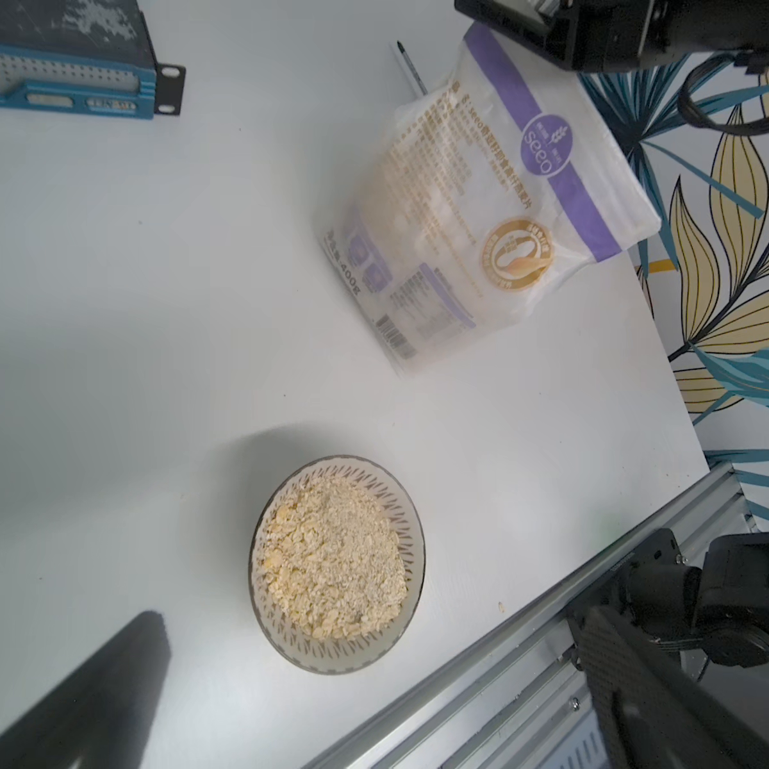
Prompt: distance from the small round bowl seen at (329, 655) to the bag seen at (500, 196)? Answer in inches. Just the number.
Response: 10.6

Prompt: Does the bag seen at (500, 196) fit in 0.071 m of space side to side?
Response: No.

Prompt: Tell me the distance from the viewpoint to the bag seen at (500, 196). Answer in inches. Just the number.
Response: 10.0

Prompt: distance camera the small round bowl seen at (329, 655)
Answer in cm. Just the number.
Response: 24.8

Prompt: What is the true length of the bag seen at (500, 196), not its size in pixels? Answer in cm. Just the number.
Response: 20.5

